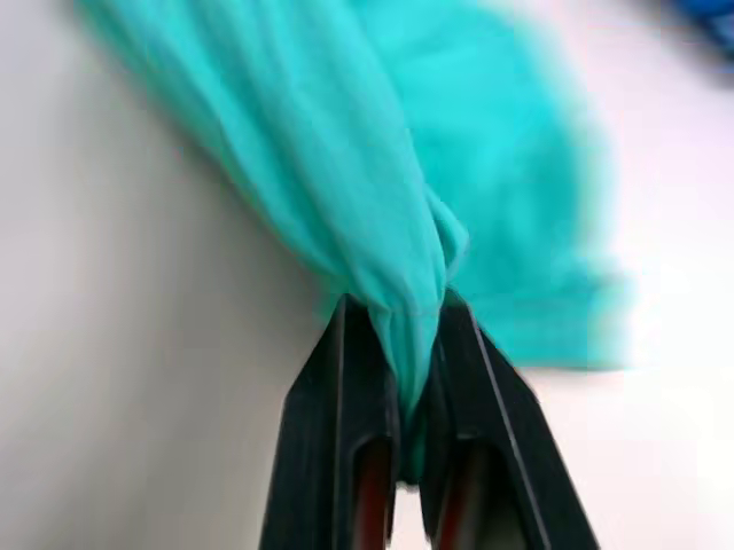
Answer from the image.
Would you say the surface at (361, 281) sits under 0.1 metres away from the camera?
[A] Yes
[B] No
A

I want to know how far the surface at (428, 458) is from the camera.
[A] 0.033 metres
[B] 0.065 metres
B

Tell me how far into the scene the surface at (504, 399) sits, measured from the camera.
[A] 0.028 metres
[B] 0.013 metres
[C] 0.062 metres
C

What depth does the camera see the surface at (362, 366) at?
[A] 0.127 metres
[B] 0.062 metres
B

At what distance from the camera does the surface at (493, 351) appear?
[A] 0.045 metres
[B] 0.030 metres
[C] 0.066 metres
C

